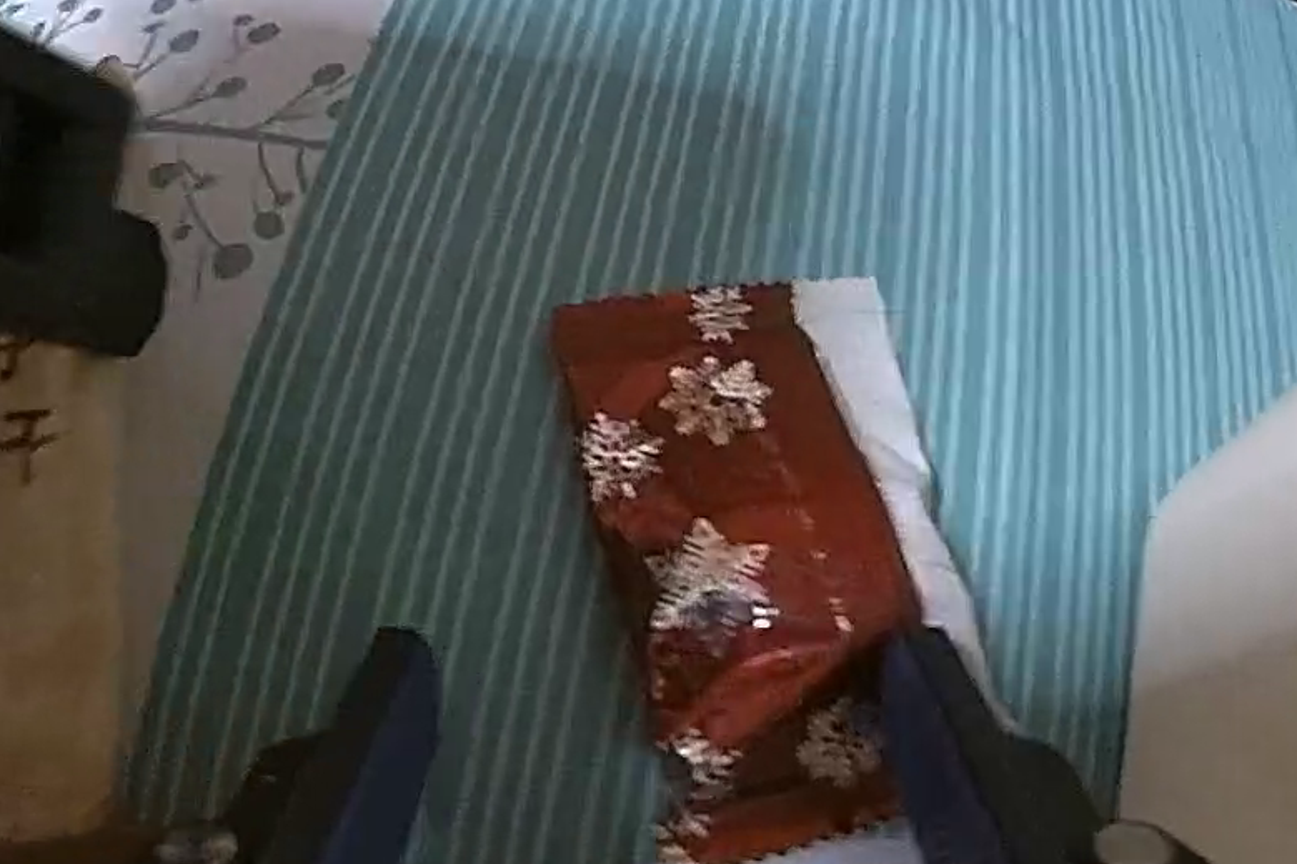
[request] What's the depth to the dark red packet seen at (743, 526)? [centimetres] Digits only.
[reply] 13.5
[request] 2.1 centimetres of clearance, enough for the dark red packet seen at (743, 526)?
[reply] no
